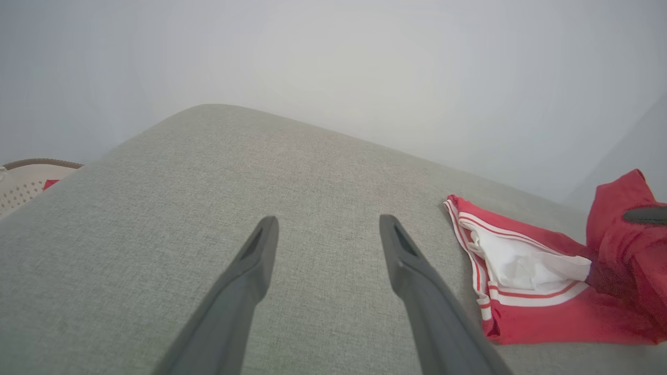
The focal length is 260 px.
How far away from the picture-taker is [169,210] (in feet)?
0.801

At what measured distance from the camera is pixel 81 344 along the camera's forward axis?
0.157 meters

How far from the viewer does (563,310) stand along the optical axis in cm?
25.0

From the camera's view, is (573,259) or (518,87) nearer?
(573,259)

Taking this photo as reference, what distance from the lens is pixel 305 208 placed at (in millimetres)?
280

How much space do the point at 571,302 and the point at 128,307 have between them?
1.351ft

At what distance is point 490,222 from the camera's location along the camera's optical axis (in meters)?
0.308

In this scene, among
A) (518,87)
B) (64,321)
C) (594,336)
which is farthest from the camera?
(518,87)

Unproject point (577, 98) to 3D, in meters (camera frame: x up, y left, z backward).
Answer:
(0.203, -0.607, -0.603)

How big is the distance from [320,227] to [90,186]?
23.4 centimetres

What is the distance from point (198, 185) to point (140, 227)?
71mm

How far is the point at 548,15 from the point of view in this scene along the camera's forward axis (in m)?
0.502

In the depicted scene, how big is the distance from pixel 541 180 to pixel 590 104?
9.49 inches

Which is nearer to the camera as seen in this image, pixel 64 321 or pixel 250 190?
pixel 64 321

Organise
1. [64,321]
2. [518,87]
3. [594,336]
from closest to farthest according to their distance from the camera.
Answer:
[64,321] < [594,336] < [518,87]

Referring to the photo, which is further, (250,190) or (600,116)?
(600,116)

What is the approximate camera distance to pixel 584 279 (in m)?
0.278

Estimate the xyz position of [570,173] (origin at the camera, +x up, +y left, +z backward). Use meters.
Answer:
(0.020, -0.711, -0.733)

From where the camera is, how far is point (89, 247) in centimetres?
19.8

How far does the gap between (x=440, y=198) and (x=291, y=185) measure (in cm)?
19.7

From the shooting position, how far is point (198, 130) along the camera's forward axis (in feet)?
1.206

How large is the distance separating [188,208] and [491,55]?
0.670 meters

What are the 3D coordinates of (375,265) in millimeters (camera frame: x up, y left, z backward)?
(-82, -42, -246)
